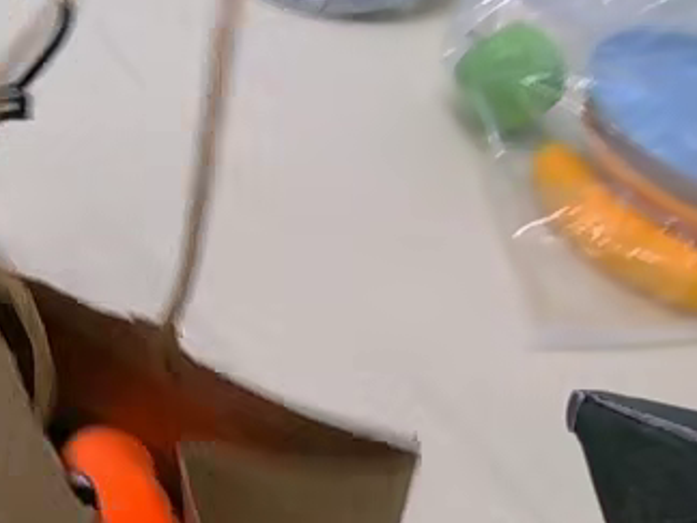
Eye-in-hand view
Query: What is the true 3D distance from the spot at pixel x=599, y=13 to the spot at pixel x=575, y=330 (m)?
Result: approximately 0.24 m
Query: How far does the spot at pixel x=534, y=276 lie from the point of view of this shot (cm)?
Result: approximately 54 cm
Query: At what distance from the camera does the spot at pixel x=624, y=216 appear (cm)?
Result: approximately 55 cm
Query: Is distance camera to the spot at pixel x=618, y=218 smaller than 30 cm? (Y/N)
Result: N
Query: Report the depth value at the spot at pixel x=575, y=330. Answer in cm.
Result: approximately 51 cm
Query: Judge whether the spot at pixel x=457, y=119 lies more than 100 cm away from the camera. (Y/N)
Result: N
